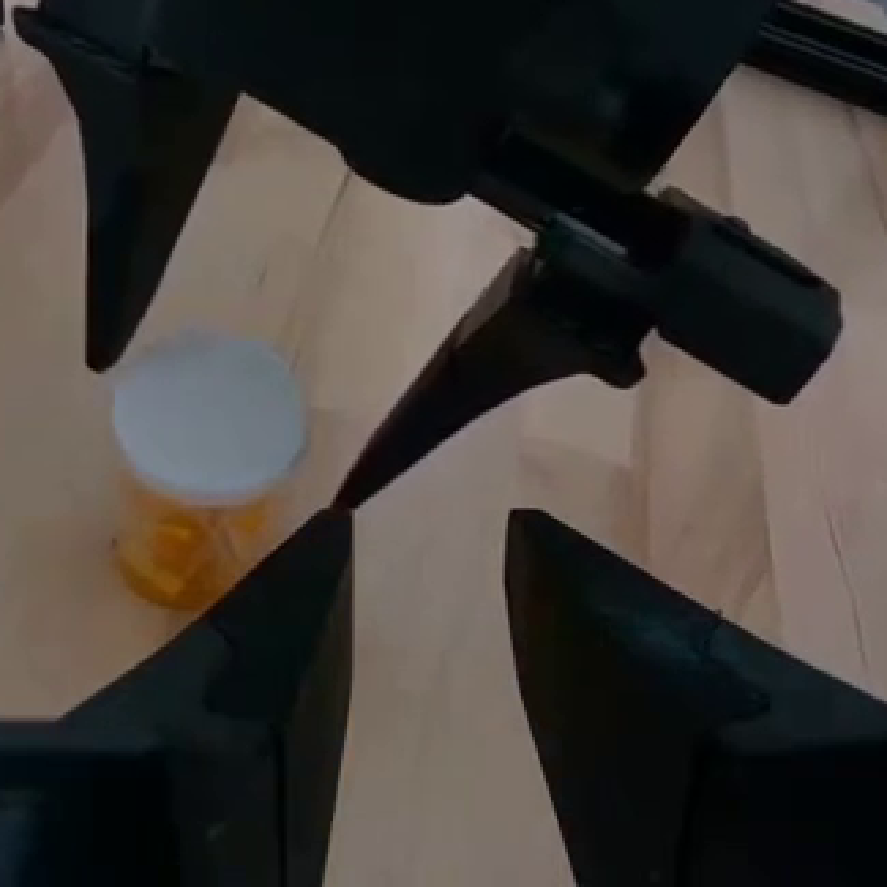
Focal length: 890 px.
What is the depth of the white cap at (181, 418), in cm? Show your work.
Real size ≈ 4.3 cm
Opposite edges: (113, 418), (304, 418)
Size in pixels = 304 − 113 = 191 px
Depth = focal length × real size ÷ size in pixels = 890 × 4.3 ÷ 191 = 20.0 cm
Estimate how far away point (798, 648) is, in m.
0.280
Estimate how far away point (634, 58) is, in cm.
10.5
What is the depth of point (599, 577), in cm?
8.4
